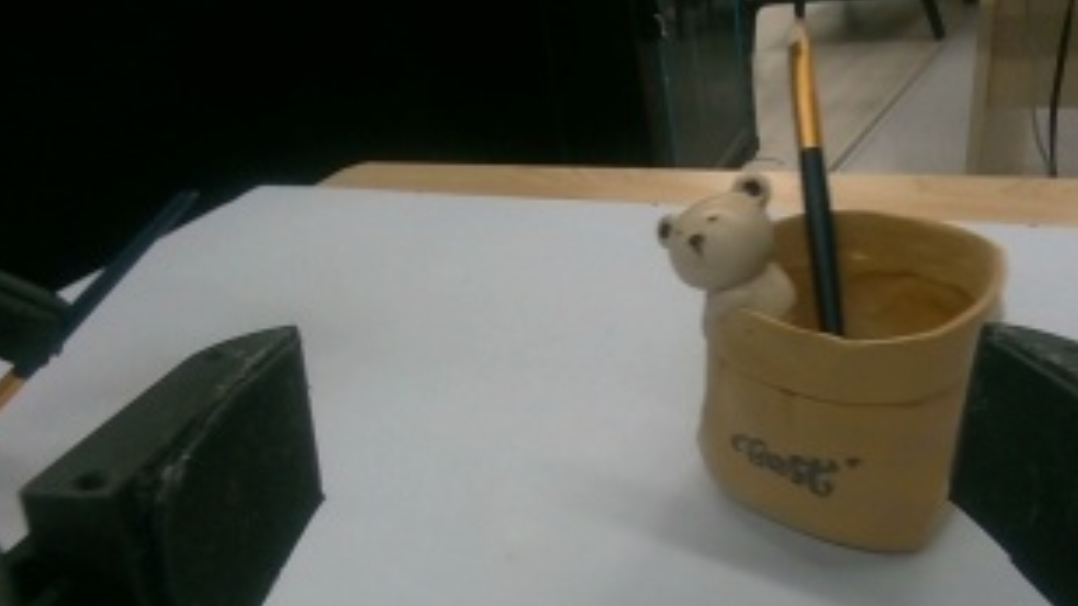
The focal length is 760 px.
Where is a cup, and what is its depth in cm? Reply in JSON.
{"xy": [845, 401], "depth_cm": 19.1}
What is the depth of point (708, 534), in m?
0.242
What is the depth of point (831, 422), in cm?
19.6
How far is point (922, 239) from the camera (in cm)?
22.0
